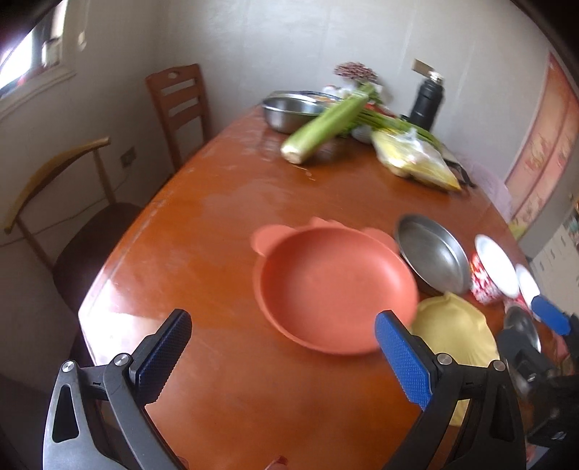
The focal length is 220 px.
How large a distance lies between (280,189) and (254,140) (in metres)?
0.189

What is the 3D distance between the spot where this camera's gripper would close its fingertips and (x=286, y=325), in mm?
46

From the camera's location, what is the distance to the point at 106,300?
0.168 metres

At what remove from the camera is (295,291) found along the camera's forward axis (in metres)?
0.207

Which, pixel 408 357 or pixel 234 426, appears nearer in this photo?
pixel 408 357

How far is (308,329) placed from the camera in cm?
18.2

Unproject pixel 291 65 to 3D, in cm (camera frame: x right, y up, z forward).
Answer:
(3.0, 90.0, 83.2)

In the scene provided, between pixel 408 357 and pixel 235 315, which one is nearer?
pixel 408 357

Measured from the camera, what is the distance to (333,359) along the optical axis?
0.171 meters

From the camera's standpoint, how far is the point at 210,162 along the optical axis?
350 millimetres

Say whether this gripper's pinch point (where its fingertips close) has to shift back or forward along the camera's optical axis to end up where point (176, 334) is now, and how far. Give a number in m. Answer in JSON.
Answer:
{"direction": "back", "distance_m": 0.041}

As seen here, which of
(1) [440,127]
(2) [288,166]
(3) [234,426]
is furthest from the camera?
(1) [440,127]

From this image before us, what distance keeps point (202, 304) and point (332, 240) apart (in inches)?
5.77

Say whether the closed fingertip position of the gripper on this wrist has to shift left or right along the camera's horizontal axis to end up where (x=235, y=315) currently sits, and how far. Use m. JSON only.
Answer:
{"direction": "left", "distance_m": 0.044}

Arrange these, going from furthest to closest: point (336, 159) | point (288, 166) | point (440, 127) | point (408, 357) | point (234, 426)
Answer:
1. point (440, 127)
2. point (336, 159)
3. point (288, 166)
4. point (234, 426)
5. point (408, 357)

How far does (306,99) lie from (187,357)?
2.236 feet

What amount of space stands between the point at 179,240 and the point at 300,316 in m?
0.156

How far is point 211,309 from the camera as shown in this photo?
187 mm

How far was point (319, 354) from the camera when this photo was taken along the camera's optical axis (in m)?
0.173

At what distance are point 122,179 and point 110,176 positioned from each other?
0.307 feet

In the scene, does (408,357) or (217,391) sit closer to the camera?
(408,357)

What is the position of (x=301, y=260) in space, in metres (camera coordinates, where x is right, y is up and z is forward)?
(0.017, -0.013, 0.225)

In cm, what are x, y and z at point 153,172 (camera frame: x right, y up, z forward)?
(-77.5, 44.0, 109.7)

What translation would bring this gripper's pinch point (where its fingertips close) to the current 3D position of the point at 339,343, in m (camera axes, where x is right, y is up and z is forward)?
(0.047, -0.047, 0.043)

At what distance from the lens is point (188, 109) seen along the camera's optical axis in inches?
34.58

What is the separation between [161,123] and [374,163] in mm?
863

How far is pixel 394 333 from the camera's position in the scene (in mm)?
87
